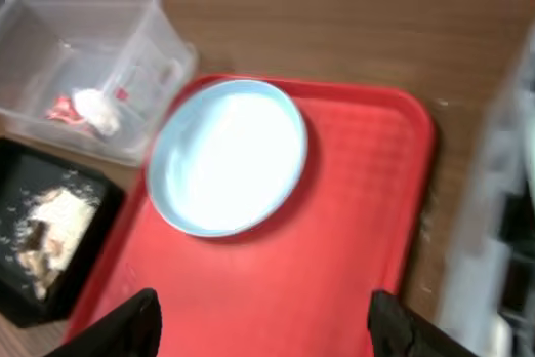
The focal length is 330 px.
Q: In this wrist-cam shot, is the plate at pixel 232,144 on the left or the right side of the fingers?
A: Left.
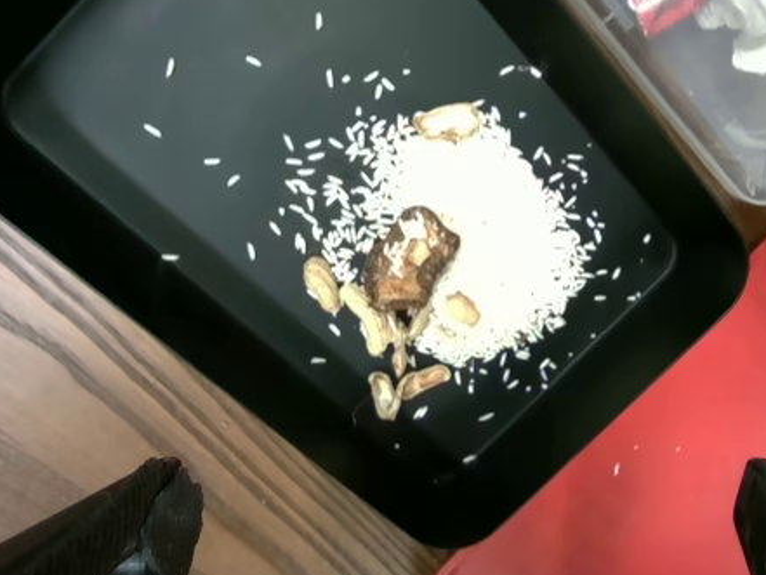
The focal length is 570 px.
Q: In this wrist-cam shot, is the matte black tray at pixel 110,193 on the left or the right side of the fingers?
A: Left.
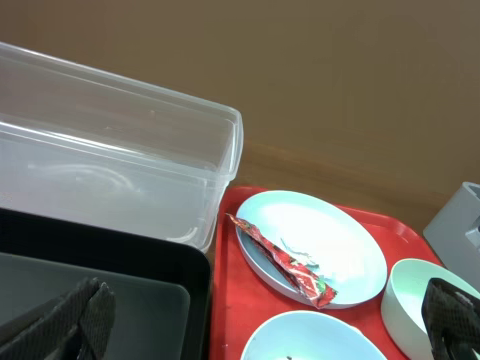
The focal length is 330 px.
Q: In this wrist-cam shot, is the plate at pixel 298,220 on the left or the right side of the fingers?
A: Right.
